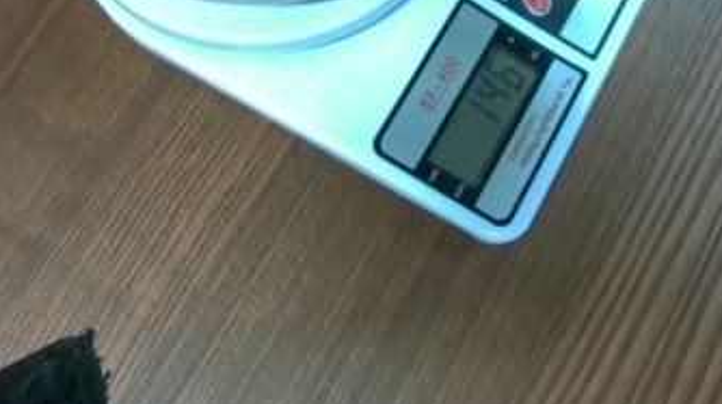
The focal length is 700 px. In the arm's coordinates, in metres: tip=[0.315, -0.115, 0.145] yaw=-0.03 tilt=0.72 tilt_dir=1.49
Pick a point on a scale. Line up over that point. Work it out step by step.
Scale: at (433, 70)
Where the gripper would land: (422, 344)
Error right in the image ≈ 0.002 m
Error up in the image ≈ 0.095 m
Image right, in the arm's axes = (cos(yaw), sin(yaw)) = (cos(-0.03), sin(-0.03)) = (1.000, -0.030)
Image up, in the arm's axes = (-sin(yaw), cos(yaw)) = (0.030, 1.000)
Move = error right × image right + error up × image up = 0.002 × (1.000, -0.030) + 0.095 × (0.030, 1.000) = (0.005, 0.095) m
New position = tip + move = (0.315, -0.115) + (0.005, 0.095) = (0.320, -0.020) m
Length of the move = √(0.005² + 0.095²) = 0.095 m
Lined up already (within 0.02 m)? 0.095 ≥ 0.02, so no
